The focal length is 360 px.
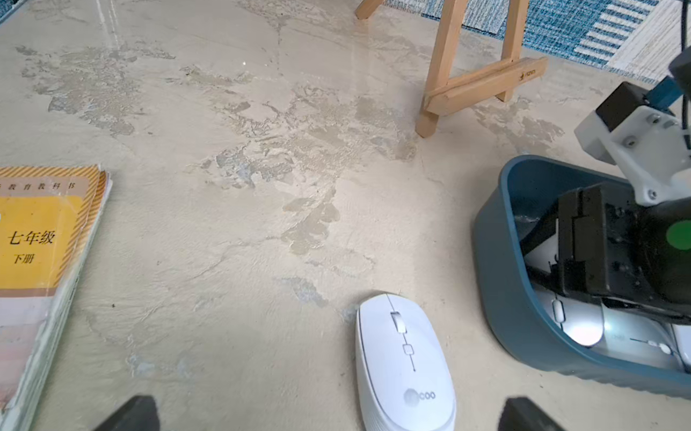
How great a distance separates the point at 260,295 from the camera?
25.1 cm

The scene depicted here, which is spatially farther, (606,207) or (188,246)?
(188,246)

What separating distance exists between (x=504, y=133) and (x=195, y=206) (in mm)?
348

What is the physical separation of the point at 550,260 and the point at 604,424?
115mm

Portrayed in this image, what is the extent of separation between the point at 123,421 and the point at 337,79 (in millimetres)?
376

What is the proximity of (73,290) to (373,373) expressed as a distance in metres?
0.185

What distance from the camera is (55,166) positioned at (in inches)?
10.25

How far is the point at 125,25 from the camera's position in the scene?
361 millimetres

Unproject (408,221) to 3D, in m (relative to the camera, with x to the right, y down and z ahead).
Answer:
(0.055, 0.005, 0.321)

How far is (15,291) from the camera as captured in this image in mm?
198

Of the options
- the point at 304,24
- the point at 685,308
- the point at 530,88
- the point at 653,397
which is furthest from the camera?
the point at 530,88

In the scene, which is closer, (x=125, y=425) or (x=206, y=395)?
(x=125, y=425)

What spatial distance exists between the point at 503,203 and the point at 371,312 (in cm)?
12.3

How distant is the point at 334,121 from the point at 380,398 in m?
0.245

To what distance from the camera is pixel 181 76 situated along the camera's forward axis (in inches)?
13.48

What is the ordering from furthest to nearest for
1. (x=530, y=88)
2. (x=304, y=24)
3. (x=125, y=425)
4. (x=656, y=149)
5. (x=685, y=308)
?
(x=530, y=88)
(x=304, y=24)
(x=656, y=149)
(x=685, y=308)
(x=125, y=425)

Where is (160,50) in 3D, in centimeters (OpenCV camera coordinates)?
(-18.7, -15.6, 35.4)

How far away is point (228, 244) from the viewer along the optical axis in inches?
10.41

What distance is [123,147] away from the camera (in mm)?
284

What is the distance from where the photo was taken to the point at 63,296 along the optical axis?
0.199m

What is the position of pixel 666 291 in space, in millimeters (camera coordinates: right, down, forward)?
(174, 39, 203)

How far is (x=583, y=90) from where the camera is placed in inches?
21.06
